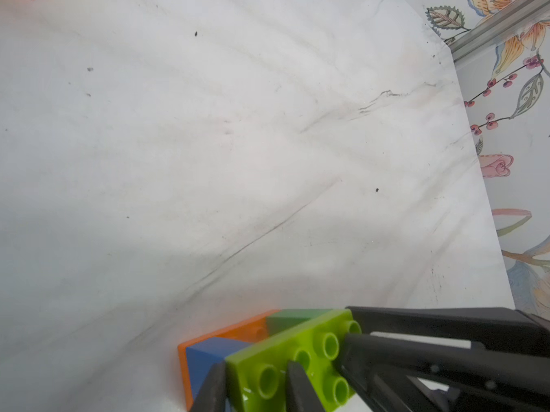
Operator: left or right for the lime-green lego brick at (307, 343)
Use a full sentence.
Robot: Measured against the claw, the lime-green lego brick at (307, 343) lies right.
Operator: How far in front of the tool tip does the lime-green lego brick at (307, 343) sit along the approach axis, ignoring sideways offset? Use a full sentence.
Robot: The forward offset of the lime-green lego brick at (307, 343) from the gripper's fingertips along the gripper's pointing direction is 0.012 meters.
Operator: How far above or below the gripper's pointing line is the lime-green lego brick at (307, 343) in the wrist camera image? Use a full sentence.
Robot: In the eye-in-hand camera, the up/down gap between the gripper's aim and the lime-green lego brick at (307, 343) is 0.002 meters up.
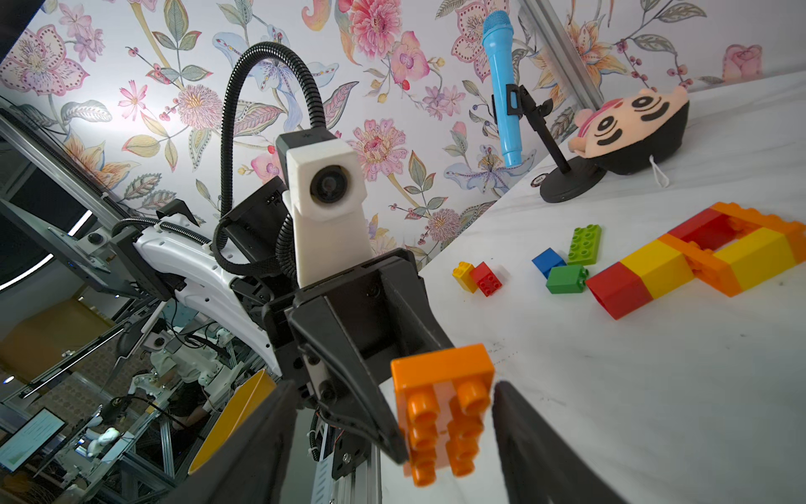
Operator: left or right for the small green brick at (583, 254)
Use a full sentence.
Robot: Measured against the claw, the small green brick at (583, 254) lies right.
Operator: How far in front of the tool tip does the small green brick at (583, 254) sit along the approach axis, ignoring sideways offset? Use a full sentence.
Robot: The forward offset of the small green brick at (583, 254) from the gripper's fingertips along the gripper's pointing direction is 0.255 meters.
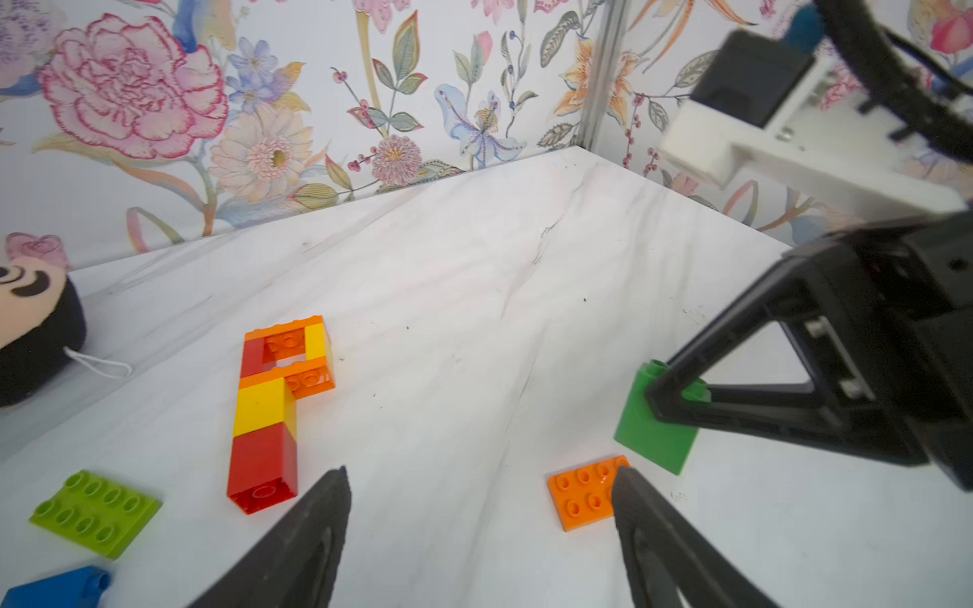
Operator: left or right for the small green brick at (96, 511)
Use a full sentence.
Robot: Measured against the claw, the small green brick at (96, 511) lies left.
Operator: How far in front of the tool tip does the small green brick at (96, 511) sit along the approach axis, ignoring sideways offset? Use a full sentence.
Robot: The forward offset of the small green brick at (96, 511) from the gripper's fingertips along the gripper's pointing direction is 0.074 meters.
